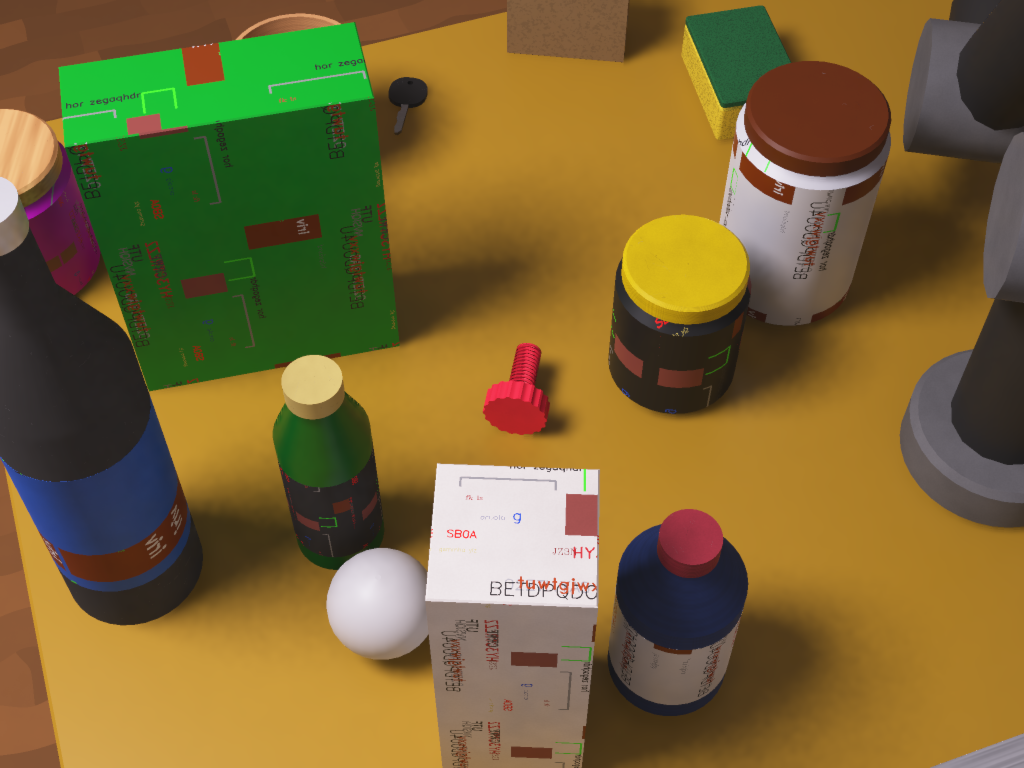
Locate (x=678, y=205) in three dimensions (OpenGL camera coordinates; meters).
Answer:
(0.112, 0.120, -0.997)

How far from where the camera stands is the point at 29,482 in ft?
2.298

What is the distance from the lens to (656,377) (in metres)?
0.865

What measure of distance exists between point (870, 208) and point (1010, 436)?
156 millimetres

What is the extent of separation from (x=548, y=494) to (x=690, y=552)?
0.284ft

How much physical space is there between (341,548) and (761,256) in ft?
0.995

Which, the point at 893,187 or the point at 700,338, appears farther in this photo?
the point at 893,187

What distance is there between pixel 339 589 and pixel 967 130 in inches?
18.29

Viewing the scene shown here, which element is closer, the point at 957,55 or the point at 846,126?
the point at 846,126

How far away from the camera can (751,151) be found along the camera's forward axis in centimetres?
84.3

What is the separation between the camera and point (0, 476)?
5.441 ft

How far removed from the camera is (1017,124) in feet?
2.893

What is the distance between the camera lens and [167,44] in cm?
207.0

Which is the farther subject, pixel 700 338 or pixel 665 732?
pixel 700 338

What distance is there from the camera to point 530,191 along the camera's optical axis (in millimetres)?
1004

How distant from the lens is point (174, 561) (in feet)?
2.605

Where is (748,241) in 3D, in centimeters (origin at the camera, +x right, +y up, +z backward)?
(14.1, 8.5, -88.6)
